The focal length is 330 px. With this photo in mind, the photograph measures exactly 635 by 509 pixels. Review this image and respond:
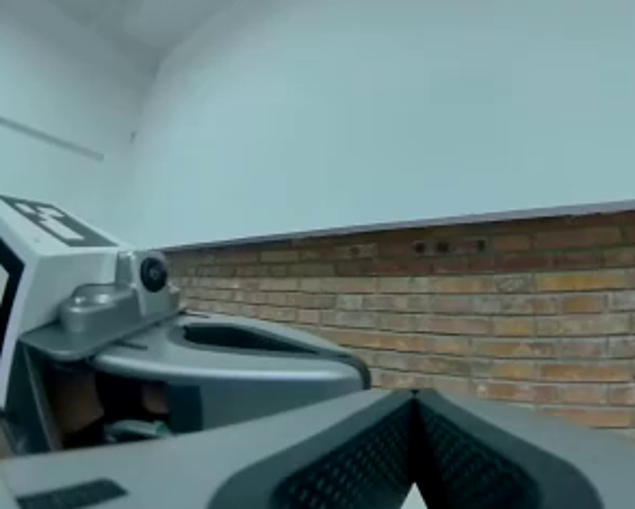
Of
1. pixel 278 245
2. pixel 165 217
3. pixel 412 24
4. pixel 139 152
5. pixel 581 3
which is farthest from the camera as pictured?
pixel 139 152

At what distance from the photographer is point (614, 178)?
500 mm

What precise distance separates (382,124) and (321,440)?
3.243ft

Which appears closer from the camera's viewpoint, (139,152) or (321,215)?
(321,215)

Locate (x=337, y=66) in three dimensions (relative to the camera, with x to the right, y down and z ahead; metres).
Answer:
(0.041, -0.697, 1.127)

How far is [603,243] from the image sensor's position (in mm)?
604

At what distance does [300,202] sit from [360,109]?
0.369 m

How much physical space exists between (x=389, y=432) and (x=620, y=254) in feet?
2.791

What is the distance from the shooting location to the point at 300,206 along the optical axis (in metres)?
1.122

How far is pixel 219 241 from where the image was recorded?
1.426 metres

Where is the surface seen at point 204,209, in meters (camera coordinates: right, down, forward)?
(-0.521, -0.202, 1.546)

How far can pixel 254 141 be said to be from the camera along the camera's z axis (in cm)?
137.0

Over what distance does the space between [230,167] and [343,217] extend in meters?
0.705

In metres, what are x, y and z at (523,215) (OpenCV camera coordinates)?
(0.479, -0.091, 0.664)

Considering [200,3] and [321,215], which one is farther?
[200,3]

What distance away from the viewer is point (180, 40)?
2386 millimetres

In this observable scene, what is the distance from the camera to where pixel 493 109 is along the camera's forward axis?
0.709 m

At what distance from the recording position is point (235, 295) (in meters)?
1.535

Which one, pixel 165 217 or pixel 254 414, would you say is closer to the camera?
pixel 254 414

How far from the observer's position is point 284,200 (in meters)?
1.181

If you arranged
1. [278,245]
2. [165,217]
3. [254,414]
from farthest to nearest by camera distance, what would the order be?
[165,217] → [278,245] → [254,414]

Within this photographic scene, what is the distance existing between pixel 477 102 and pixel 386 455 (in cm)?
89.0

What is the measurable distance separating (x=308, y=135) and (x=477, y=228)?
0.676 meters
